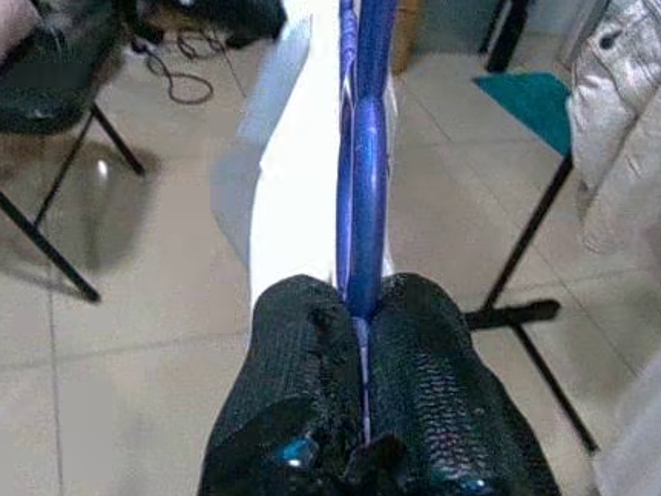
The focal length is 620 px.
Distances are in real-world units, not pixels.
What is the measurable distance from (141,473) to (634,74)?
847 mm

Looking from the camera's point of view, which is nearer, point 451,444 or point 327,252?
point 451,444

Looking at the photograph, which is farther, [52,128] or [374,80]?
[52,128]

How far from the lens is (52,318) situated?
107.9 cm

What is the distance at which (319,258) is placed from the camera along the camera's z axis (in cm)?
12.2

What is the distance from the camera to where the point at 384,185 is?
96mm

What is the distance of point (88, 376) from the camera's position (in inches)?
39.61

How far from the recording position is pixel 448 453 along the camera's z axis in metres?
0.061

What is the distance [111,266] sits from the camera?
3.859ft

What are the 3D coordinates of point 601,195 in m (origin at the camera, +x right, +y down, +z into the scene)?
(0.344, -0.066, 0.790)

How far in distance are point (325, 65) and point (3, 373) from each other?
1002 mm

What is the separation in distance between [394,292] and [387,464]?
3.3 centimetres

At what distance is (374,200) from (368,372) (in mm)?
28

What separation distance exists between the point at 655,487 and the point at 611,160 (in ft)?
1.334

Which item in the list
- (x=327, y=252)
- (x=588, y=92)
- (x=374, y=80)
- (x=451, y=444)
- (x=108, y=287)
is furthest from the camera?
(x=108, y=287)

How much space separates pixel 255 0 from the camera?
248 mm

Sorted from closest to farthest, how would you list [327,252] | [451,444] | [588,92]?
[451,444]
[327,252]
[588,92]

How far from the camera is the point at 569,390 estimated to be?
3.657 ft

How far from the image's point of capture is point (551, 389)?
1.114 m

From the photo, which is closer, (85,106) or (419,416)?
(419,416)

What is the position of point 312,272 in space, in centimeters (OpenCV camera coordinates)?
(-0.4, 0.5, 12.1)

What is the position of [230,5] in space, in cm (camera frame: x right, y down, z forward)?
(-4.1, -9.8, 24.8)

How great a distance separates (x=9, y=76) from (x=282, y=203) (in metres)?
0.932
